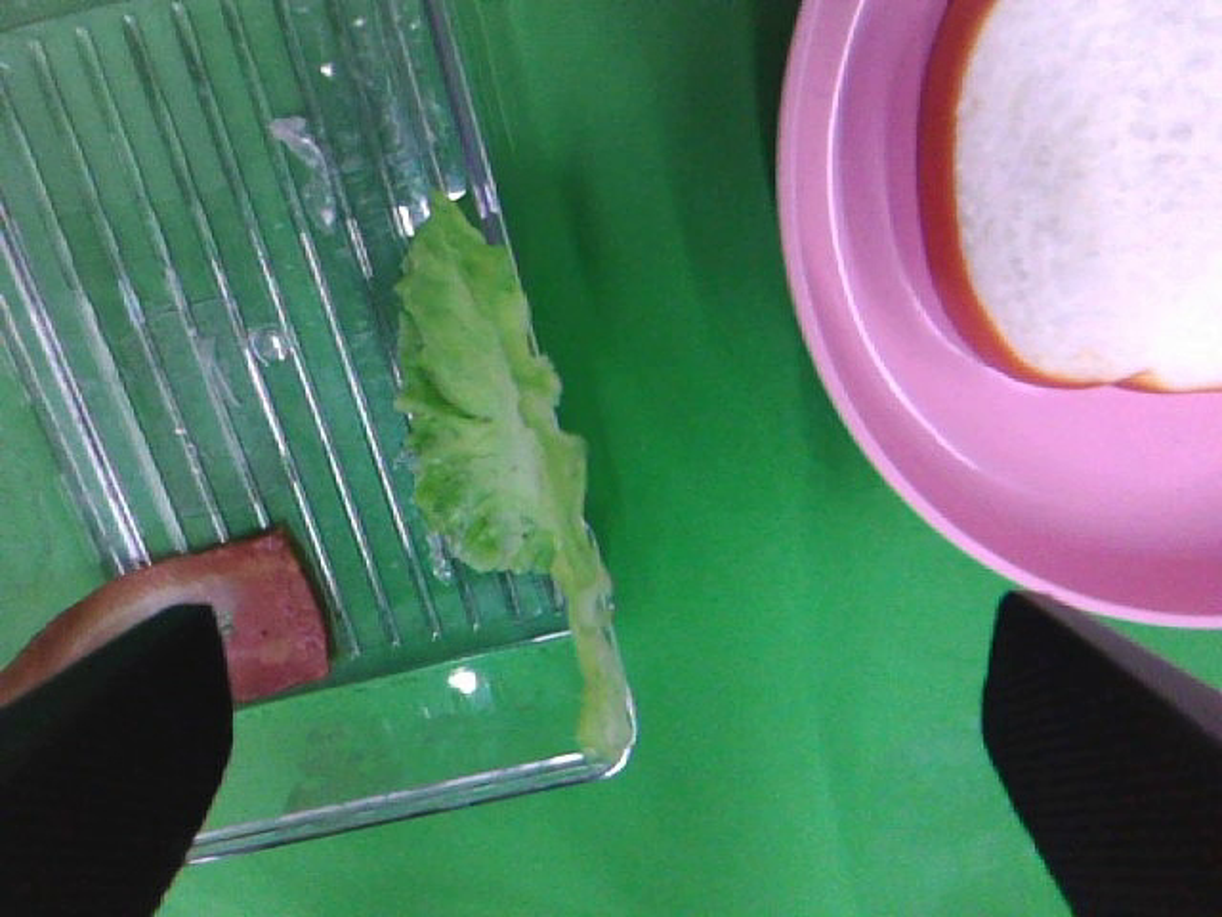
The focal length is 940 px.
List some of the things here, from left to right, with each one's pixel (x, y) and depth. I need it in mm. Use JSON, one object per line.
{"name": "clear plastic tray", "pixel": [210, 211], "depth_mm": 218}
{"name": "white bread slice", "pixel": [1072, 155], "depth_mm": 196}
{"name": "pink plate", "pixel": [1108, 501], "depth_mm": 229}

